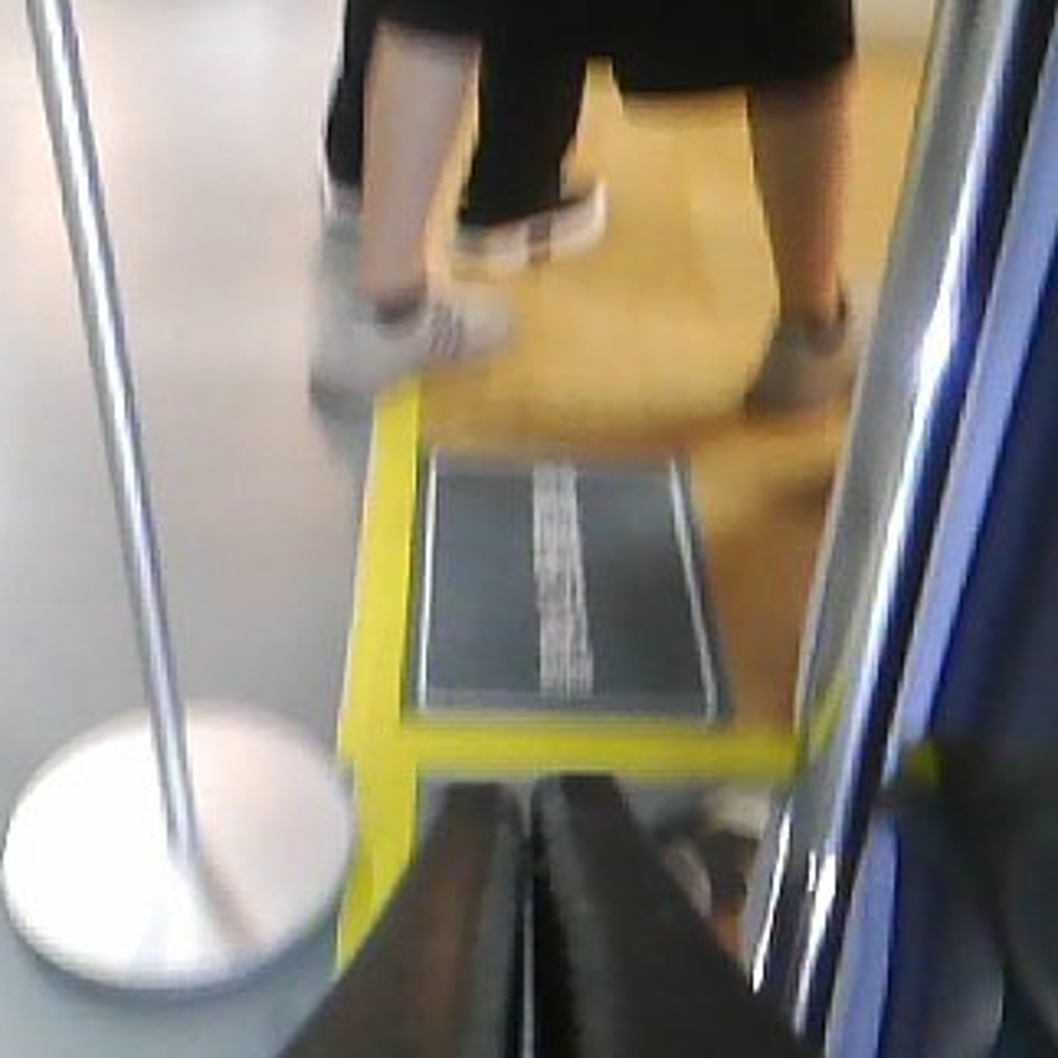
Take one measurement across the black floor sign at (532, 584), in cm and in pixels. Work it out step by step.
True span ≈ 28.5 cm
Endpoints: (417, 580), (702, 590)
Apparent span = √((702 - 417)² + (590 - 580)²) = 285 px
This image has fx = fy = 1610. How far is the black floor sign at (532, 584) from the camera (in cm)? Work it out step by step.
Distance from the camera = focal length × true span / apparent span = 1610 × 28.5 / 285 = 161.0 cm
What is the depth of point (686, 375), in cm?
196.2
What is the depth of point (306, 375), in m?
1.921
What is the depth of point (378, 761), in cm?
140.4
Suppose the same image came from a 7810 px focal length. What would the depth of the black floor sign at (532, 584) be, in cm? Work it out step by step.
Distance from the camera = focal length × true span / apparent span = 7810 × 28.5 / 285 = 781.0 cm
